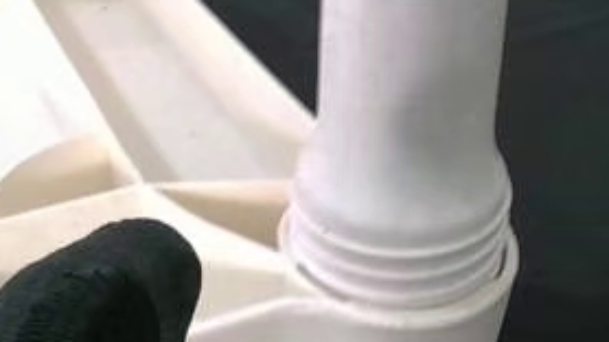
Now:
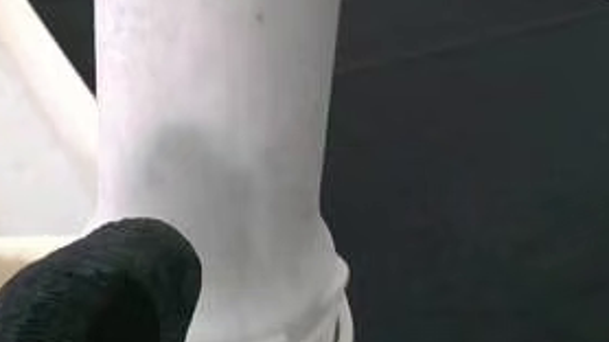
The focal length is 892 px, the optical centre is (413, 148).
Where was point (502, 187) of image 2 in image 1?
[606, 155]
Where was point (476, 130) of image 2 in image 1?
[578, 106]
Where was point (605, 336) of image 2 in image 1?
out of view
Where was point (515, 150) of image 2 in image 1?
out of view
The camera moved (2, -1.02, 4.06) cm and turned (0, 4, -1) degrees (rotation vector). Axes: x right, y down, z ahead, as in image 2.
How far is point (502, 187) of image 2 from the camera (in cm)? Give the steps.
In image 1: (606, 155)
Lens distortion: small
Corrected for the turn = (606, 155) rotated by (0, -4, 1) degrees = (542, 158)
Parallax in x = 542 − 502 = 40 px
Pixels from centre = 542 − 413 = 129 px
Depth = (focal length × move right − pixels from centre × move ahead) / parallax = (892 × 2 − 129 × 4.06) / 40 = (1784 − 523.74) / 40 = 1260.26 / 40 = 31.5 cm
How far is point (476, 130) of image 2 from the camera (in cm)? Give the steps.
In image 1: (578, 106)
Lens distortion: small
Corrected for the turn = (578, 106) rotated by (0, -4, 1) degrees = (515, 109)
Parallax in x = 515 − 476 = 39 px
Pixels from centre = 515 − 413 = 102 px
Depth = (focal length × move right − pixels from centre × move ahead) / parallax = (892 × 2 − 102 × 4.06) / 39 = (1784 − 414.12) / 39 = 1369.88 / 39 = 35.1 cm
